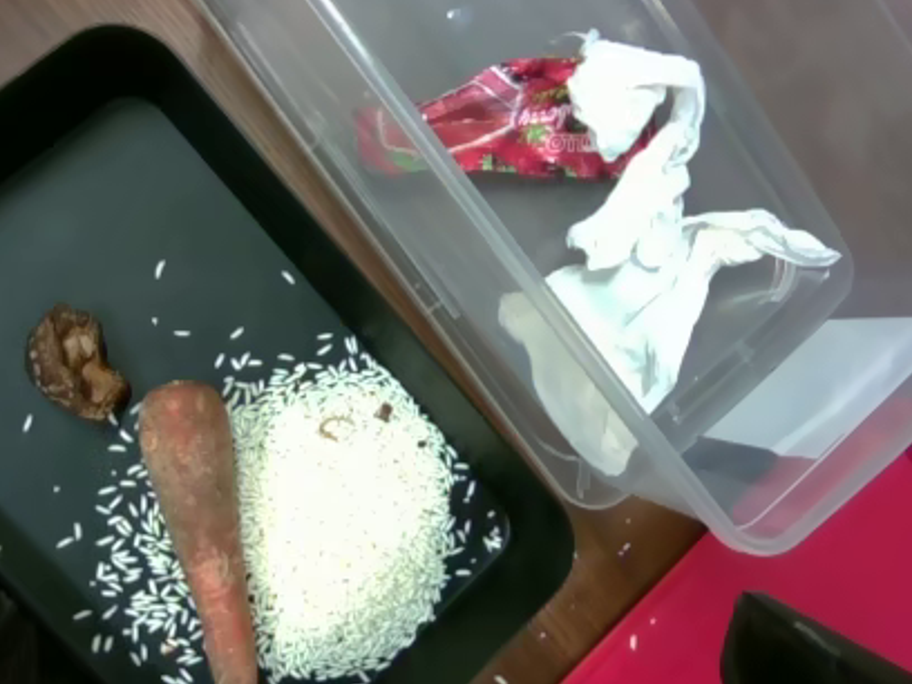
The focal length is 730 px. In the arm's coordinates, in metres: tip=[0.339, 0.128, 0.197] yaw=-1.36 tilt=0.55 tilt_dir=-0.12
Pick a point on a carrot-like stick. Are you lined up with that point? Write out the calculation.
Carrot-like stick: at (204, 526)
Spot straight below the gripper: (275, 487)
Error right in the image ≈ -0.026 m
Error up in the image ≈ -0.012 m
Image right, in the arm's axes = (cos(yaw), sin(yaw)) = (cos(-1.36), sin(-1.36)) = (0.209, -0.978)
Image up, in the arm's axes = (-sin(yaw), cos(yaw)) = (0.978, 0.209)
Move = error right × image right + error up × image up = -0.026 × (0.209, -0.978) + (-0.012) × (0.978, 0.209) = (-0.017, 0.023) m
Goal = tip + move = (0.339, 0.128) + (-0.017, 0.023) = (0.322, 0.151) m
Distance to move = √((-0.017)² + 0.023²) = 0.029 m
Lined up (within 0.02 m)? 0.029 ≥ 0.02, so no
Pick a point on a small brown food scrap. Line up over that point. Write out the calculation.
Small brown food scrap: at (74, 361)
Spot straight below the gripper: (275, 487)
Error right in the image ≈ -0.075 m
Error up in the image ≈ 0.048 m
Image right, in the arm's axes = (cos(yaw), sin(yaw)) = (cos(-1.36), sin(-1.36)) = (0.209, -0.978)
Image up, in the arm's axes = (-sin(yaw), cos(yaw)) = (0.978, 0.209)
Move = error right × image right + error up × image up = -0.075 × (0.209, -0.978) + 0.048 × (0.978, 0.209) = (0.031, 0.083) m
Goal = tip + move = (0.339, 0.128) + (0.031, 0.083) = (0.370, 0.211) m
Distance to move = √(0.031² + 0.083²) = 0.089 m
Lined up before the move (within 0.02 m)? 0.089 ≥ 0.02, so no
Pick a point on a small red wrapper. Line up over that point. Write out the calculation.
Small red wrapper: at (477, 133)
Spot straight below the gripper: (275, 487)
Error right in the image ≈ 0.081 m
Error up in the image ≈ 0.148 m
Image right, in the arm's axes = (cos(yaw), sin(yaw)) = (cos(-1.36), sin(-1.36)) = (0.209, -0.978)
Image up, in the arm's axes = (-sin(yaw), cos(yaw)) = (0.978, 0.209)
Move = error right × image right + error up × image up = 0.081 × (0.209, -0.978) + 0.148 × (0.978, 0.209) = (0.162, -0.048) m
Goal = tip + move = (0.339, 0.128) + (0.162, -0.048) = (0.501, 0.080) m
Distance to move = √(0.162² + (-0.048)²) = 0.169 m
Lined up before the move (within 0.02 m)? 0.169 ≥ 0.02, so no
